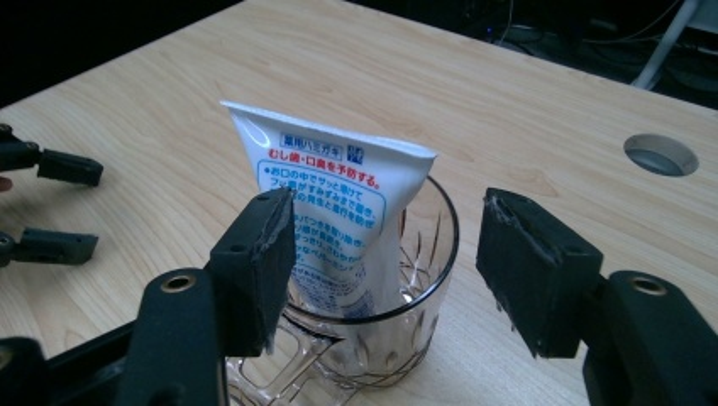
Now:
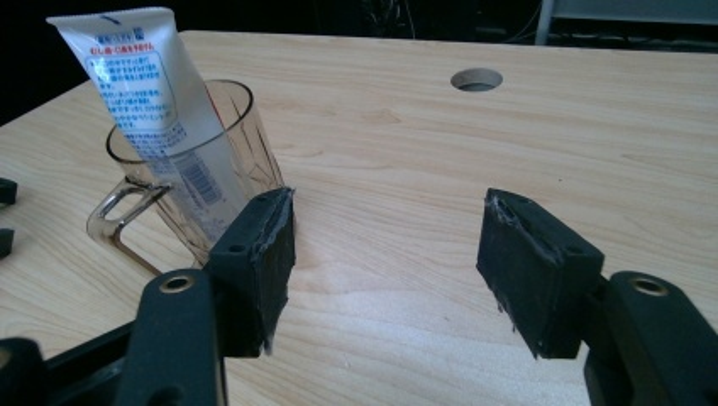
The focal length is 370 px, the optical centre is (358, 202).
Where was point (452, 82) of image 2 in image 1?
[624, 147]
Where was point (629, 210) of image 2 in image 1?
out of view
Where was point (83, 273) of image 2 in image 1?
hidden
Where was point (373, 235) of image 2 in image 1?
[527, 378]
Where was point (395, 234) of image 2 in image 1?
[557, 385]
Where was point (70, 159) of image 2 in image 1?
[156, 139]
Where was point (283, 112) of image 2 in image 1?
[405, 138]
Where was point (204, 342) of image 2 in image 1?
on the gripper
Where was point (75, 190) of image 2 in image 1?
[160, 186]
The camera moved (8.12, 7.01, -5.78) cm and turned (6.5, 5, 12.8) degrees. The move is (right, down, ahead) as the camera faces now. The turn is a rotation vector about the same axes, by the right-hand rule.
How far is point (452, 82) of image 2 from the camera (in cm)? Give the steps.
Same point in image 1: (624, 147)
Lens distortion: small
Without the rotation = (624, 147) rotated by (-6.5, -5, -12.8) degrees = (561, 141)
Parallax in x = 561 - 452 = 109 px
Pixels from centre = 561 - 358 = 203 px
Depth = (focal length * move right - pixels from centre * move ahead) / parallax = (370 * 8.12 - 203 * (-5.78)) / 109 = (3004.4 - (-1173.34)) / 109 = 4177.74 / 109 = 38.3 cm
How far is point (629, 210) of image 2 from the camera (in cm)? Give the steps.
Same point in image 1: out of view, so can't triangulate
Depth by eye: about 22.5 cm
